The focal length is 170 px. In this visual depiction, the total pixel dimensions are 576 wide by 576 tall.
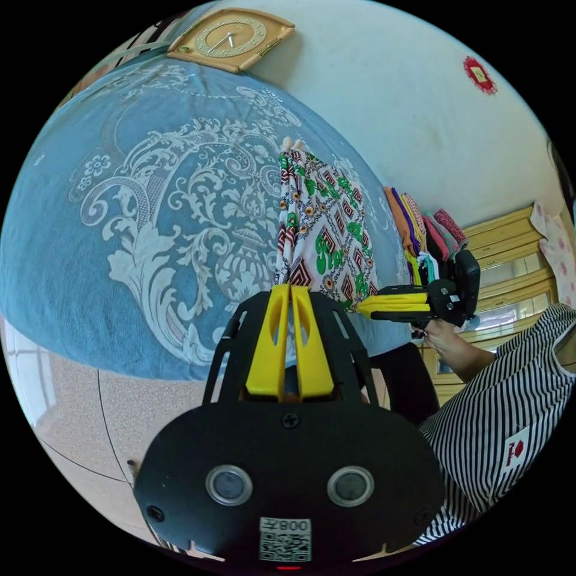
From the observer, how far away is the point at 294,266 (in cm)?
26.1

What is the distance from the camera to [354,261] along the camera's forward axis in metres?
0.39

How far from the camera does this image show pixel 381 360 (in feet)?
2.12

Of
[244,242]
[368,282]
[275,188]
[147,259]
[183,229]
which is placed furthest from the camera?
[368,282]

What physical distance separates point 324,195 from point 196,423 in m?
0.45

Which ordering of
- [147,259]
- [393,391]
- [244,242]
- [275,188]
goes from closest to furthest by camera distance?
[147,259], [244,242], [275,188], [393,391]

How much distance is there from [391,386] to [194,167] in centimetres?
92.1

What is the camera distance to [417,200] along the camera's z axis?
1.18 metres

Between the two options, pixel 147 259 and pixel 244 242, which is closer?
pixel 147 259

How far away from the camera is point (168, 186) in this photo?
16.7cm

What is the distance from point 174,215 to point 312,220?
0.800ft

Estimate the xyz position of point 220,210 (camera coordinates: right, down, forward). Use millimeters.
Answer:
(-99, -119, 215)

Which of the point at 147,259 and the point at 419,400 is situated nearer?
the point at 147,259

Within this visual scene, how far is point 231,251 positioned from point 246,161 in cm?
20.8

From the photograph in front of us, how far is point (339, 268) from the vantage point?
0.34 metres

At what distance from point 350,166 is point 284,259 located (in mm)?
766

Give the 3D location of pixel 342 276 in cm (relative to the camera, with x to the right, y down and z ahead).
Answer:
(11.3, -3.3, 34.4)

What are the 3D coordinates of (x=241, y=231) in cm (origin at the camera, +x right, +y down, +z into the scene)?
(-7.0, -9.0, 23.2)

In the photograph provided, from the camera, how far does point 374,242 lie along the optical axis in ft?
1.94

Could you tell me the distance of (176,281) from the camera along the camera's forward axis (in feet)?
0.53

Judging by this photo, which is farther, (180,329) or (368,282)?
(368,282)

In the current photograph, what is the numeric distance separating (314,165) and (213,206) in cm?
32.6

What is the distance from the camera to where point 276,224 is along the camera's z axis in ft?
0.93
